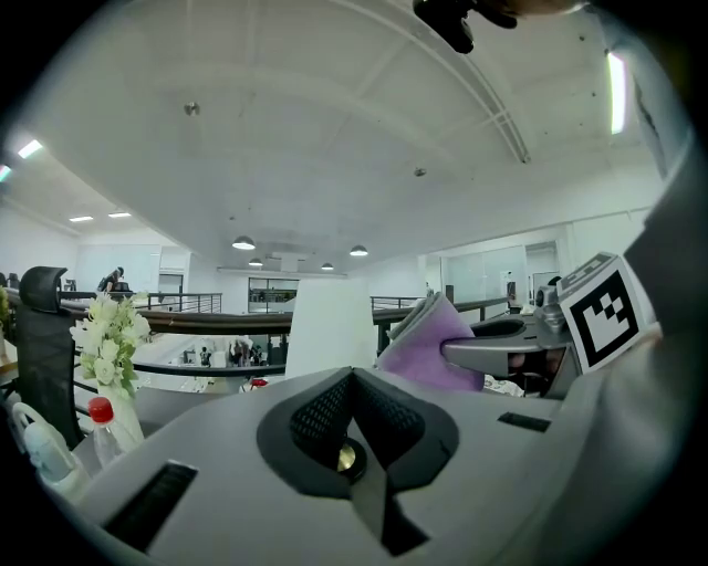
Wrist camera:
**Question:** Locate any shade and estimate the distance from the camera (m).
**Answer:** column 328, row 266, 6.8 metres

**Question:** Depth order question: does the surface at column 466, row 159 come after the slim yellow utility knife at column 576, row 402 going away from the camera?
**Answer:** No slim yellow utility knife in view

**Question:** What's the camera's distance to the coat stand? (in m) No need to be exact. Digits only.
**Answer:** Not visible

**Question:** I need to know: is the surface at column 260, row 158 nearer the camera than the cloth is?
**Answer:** No

